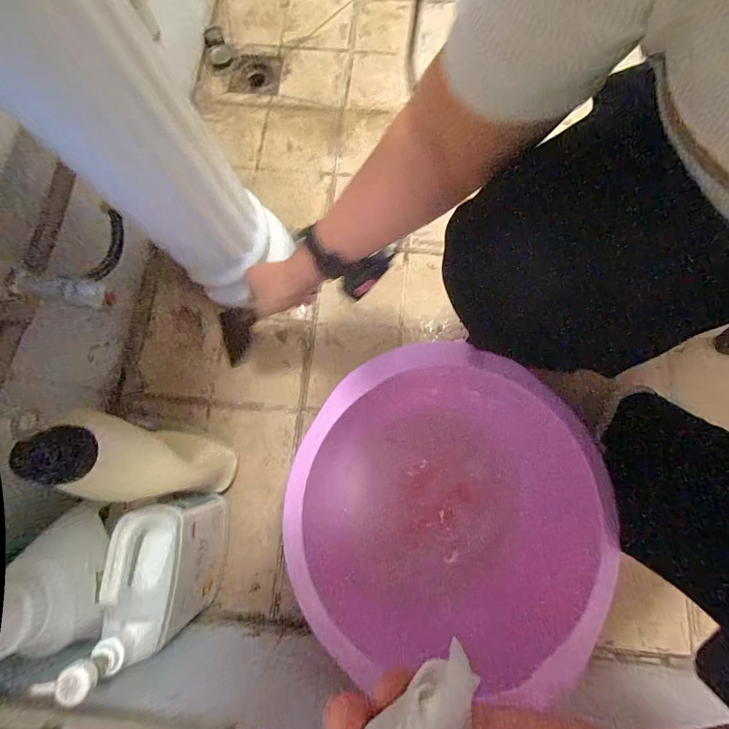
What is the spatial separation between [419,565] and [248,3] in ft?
3.521

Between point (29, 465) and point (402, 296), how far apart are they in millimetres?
514

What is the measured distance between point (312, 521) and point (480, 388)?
0.299 m

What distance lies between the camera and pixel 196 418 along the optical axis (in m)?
0.613

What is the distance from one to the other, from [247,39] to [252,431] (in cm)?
77.4

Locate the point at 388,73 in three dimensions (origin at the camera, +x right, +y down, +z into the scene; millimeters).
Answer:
(50, -581, 743)

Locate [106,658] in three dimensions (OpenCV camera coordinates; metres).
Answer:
(-0.230, 0.263, 0.373)

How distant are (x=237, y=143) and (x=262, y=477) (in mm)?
609

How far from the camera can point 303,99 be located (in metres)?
0.748

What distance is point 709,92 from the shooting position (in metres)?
0.141

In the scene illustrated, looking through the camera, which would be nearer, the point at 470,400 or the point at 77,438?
the point at 77,438

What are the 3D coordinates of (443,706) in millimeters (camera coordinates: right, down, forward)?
(32, 134, 157)

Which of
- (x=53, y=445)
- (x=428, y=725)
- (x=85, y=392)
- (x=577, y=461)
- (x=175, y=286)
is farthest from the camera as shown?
(x=175, y=286)

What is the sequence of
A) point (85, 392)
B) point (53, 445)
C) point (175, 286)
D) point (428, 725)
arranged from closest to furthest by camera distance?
point (428, 725), point (53, 445), point (85, 392), point (175, 286)

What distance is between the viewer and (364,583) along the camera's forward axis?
1.538 ft

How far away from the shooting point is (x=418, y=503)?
1.764 feet

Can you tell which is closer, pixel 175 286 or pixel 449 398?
pixel 449 398

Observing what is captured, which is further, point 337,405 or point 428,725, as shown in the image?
point 337,405

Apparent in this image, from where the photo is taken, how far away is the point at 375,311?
0.658m

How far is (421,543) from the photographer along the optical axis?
19.91 inches

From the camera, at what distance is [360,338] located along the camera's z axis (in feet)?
2.124

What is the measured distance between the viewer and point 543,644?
1.307 ft

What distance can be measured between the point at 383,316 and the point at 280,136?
40.9 centimetres
